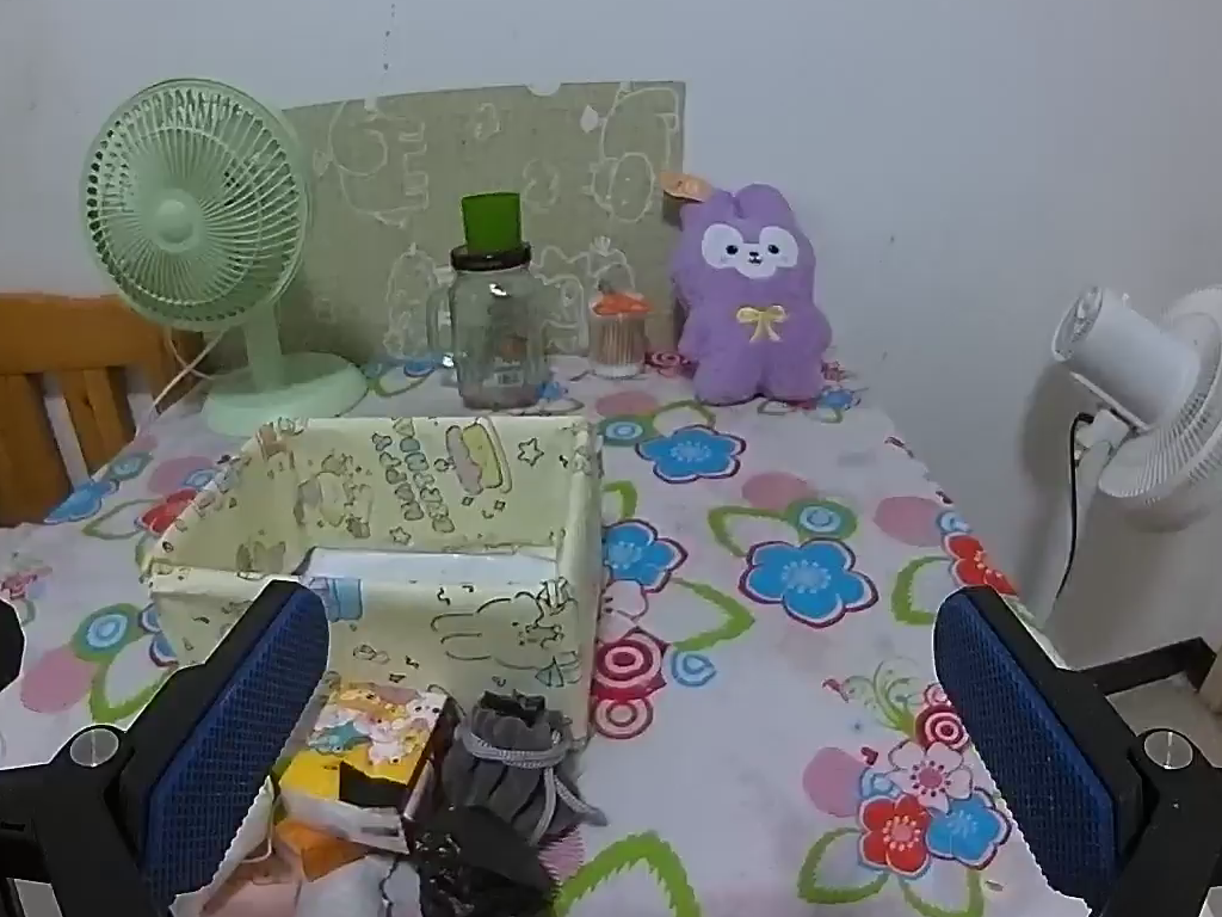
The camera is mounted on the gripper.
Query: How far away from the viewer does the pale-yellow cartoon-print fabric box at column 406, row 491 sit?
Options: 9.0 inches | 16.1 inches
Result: 16.1 inches
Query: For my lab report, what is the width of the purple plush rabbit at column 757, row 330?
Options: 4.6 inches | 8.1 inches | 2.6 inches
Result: 4.6 inches
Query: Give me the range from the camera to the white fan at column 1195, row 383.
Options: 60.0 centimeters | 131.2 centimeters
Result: 60.0 centimeters
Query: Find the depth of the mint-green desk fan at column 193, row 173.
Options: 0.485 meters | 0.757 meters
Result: 0.485 meters
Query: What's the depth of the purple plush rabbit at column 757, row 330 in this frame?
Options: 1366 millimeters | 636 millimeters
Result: 636 millimeters
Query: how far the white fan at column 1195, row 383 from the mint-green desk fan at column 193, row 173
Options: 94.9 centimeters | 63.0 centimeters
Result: 94.9 centimeters
